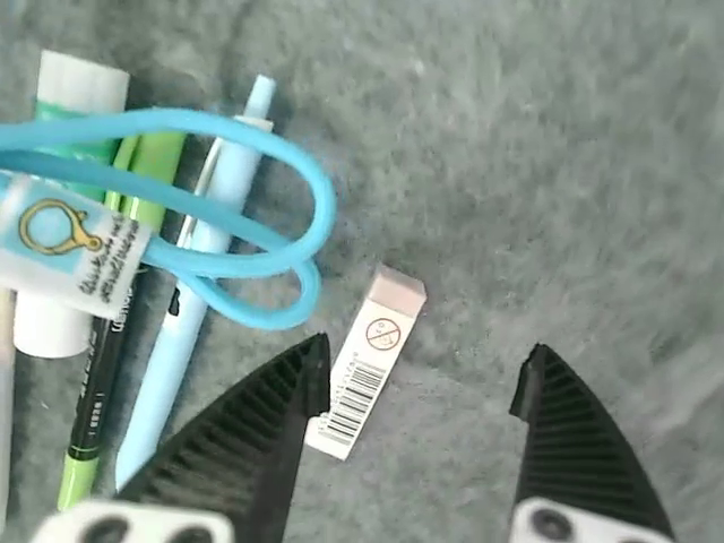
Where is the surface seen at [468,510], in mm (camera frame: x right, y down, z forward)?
(33, 83, 178)

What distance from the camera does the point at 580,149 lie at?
142 mm

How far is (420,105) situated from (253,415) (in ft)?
0.30

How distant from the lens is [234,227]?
13.2 cm

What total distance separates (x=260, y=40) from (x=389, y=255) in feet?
0.22

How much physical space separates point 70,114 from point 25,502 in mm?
142

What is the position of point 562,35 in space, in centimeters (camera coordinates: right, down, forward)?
(4.9, -6.2, 13.4)

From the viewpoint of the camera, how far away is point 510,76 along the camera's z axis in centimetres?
13.7

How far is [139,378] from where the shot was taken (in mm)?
165

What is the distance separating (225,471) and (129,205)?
0.276 feet

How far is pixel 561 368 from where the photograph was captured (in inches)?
4.63

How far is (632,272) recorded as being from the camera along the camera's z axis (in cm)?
15.2

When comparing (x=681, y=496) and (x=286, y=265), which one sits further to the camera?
(x=681, y=496)

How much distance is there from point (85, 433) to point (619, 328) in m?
0.17

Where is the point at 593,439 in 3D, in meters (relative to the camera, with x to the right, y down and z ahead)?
(0.041, 0.031, 0.095)

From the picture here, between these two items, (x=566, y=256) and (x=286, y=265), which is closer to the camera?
(x=286, y=265)

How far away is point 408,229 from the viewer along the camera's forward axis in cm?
14.9

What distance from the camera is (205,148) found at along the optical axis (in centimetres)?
14.3

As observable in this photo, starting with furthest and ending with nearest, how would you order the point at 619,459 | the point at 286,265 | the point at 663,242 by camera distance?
the point at 663,242 > the point at 286,265 > the point at 619,459

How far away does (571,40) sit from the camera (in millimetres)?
134

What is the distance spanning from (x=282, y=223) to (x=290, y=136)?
0.082ft

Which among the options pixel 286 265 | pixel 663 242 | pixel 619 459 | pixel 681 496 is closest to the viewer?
pixel 619 459
